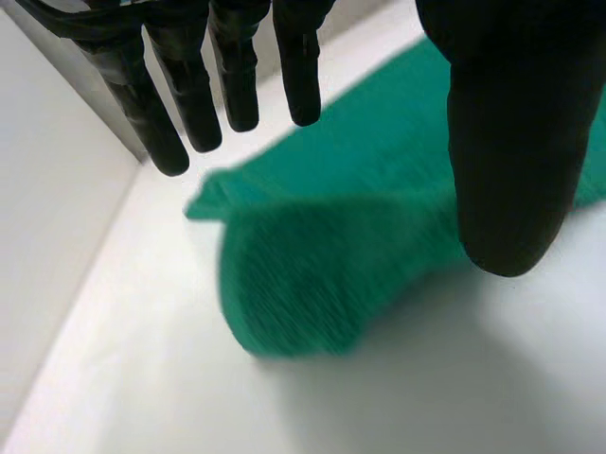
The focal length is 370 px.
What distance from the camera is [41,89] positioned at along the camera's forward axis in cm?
55.4

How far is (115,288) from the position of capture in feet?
1.185

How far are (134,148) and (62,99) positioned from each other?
0.151 metres

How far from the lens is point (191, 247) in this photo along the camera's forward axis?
0.340m

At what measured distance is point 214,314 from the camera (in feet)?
0.806

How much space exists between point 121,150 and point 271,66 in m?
0.319

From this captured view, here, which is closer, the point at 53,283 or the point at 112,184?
the point at 53,283

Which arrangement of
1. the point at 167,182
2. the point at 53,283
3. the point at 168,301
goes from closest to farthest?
1. the point at 168,301
2. the point at 53,283
3. the point at 167,182

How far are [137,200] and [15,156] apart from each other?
0.154m

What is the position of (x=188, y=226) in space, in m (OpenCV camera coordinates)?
(-0.118, -0.004, 0.381)

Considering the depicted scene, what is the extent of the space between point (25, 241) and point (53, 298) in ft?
0.227

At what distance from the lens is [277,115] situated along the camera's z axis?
51.2 cm

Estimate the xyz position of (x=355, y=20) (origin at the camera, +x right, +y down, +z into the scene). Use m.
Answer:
(0.094, -0.383, 0.672)

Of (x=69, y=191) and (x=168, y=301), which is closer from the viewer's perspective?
(x=168, y=301)

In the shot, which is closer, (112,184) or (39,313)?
(39,313)

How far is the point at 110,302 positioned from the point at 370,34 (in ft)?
1.739

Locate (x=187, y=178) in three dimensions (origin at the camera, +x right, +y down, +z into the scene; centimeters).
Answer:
(-15.7, -7.1, 50.4)

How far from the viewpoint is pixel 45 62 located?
602 millimetres

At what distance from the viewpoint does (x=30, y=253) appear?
15.29 inches

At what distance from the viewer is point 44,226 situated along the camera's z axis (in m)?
0.426

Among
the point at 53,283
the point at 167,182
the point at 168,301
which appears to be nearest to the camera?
the point at 168,301

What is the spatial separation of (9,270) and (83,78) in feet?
1.428

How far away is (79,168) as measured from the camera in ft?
1.768
